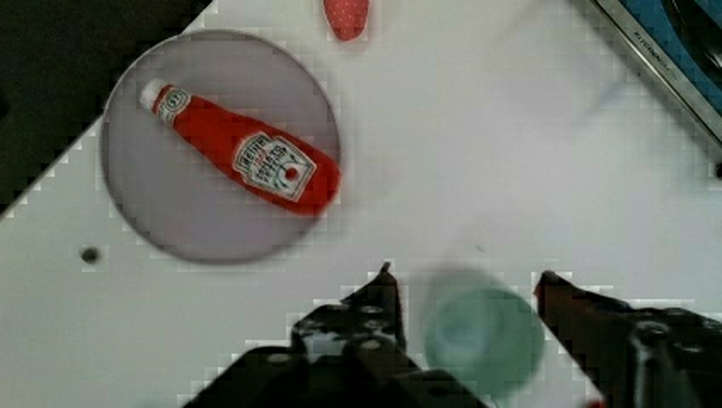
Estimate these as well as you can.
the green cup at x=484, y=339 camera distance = 565 mm
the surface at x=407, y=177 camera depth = 568 mm
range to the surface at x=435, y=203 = 569 mm
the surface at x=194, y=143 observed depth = 509 mm
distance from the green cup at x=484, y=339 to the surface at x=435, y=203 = 154 mm
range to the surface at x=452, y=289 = 568 mm
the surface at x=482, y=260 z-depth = 570 mm
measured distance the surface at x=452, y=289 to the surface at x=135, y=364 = 342 mm
